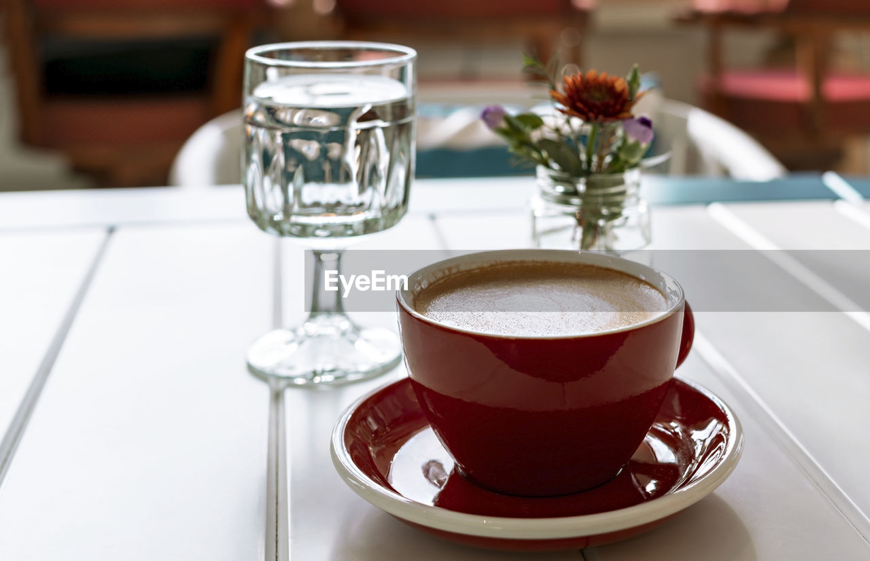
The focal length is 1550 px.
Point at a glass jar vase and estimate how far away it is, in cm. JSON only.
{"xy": [590, 212], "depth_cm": 76.5}
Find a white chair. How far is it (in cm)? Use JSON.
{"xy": [470, 133], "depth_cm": 147.3}
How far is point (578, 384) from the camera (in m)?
0.570
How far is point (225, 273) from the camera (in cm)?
87.8
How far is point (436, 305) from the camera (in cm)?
60.9
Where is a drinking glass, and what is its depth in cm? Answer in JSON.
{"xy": [326, 185], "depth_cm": 73.7}
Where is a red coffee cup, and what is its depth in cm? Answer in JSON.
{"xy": [543, 385], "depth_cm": 57.0}
